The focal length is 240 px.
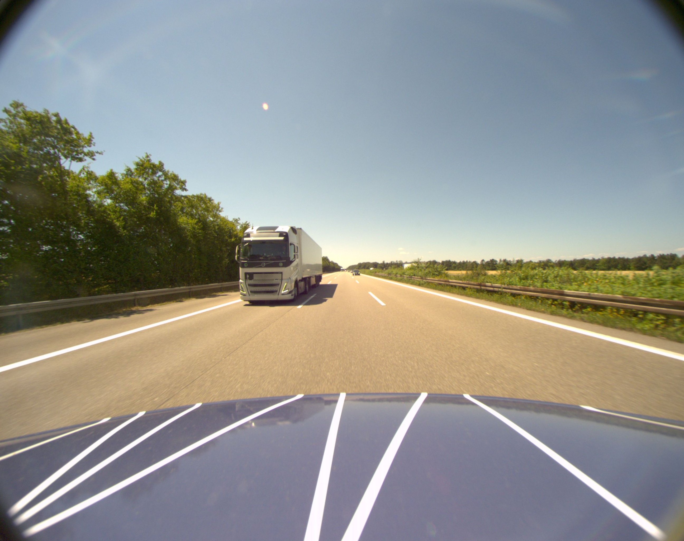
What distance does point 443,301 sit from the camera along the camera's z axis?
11.7m

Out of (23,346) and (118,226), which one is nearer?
(23,346)

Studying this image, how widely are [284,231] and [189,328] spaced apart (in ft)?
20.1

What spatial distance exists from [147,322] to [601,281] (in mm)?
15114

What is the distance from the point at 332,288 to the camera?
68.6 feet

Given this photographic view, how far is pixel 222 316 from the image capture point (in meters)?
9.32

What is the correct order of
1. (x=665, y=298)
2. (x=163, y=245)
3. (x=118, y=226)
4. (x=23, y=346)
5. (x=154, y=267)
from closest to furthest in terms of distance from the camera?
(x=665, y=298) < (x=23, y=346) < (x=118, y=226) < (x=154, y=267) < (x=163, y=245)

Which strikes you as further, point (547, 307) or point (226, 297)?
point (226, 297)

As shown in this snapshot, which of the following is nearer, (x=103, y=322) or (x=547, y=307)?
(x=547, y=307)

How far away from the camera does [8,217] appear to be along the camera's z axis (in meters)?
8.75

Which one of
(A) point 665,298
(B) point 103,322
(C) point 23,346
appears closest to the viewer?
(A) point 665,298

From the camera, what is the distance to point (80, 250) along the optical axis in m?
11.4

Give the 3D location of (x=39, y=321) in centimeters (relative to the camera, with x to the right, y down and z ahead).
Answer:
(-1158, 185, 916)

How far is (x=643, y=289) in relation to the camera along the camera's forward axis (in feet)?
20.5

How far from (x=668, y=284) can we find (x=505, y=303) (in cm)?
397

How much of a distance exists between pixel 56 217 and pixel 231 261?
16.3 meters

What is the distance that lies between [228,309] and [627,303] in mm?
13025

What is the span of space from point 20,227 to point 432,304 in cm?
1681

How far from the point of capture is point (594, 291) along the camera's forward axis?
22.6 feet

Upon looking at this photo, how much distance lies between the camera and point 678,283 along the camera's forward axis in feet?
19.2

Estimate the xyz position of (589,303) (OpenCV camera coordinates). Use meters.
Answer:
(6.71, 0.82, 6.54)

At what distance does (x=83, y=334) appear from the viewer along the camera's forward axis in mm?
7009

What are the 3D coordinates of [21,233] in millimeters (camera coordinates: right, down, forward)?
(-12516, -1545, 9342)
